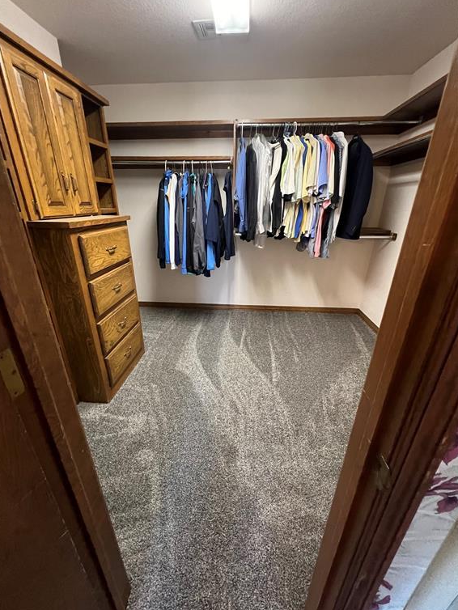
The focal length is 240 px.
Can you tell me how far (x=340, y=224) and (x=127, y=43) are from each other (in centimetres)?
218

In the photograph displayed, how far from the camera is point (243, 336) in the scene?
2509mm

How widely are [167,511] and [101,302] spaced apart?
119 cm

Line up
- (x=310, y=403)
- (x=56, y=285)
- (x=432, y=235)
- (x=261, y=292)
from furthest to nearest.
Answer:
(x=261, y=292) > (x=310, y=403) > (x=56, y=285) > (x=432, y=235)

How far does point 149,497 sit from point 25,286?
1188 mm

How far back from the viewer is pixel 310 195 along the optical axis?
2.08 meters

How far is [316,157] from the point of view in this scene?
1979 mm

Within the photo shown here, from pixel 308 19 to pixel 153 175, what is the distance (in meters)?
1.74

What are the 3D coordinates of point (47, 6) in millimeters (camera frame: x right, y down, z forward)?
(-1081, -1775, 1422)

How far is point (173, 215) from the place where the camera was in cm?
228

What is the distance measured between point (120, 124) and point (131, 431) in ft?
8.28

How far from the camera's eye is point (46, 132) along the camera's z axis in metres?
1.36

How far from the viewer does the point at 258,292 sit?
3001 millimetres

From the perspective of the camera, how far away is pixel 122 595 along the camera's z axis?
819mm

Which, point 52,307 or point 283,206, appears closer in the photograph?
point 52,307

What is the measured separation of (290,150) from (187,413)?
218 centimetres

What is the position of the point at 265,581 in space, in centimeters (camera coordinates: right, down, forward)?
(14, 102, 91)

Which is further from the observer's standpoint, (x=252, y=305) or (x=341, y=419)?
(x=252, y=305)

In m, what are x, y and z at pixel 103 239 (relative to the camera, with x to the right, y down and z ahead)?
(-0.79, -0.41, 1.52)

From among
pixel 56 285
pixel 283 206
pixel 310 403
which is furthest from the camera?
pixel 283 206

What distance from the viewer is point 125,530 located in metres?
1.05

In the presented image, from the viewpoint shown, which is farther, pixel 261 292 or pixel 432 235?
pixel 261 292

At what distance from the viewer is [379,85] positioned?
220 cm
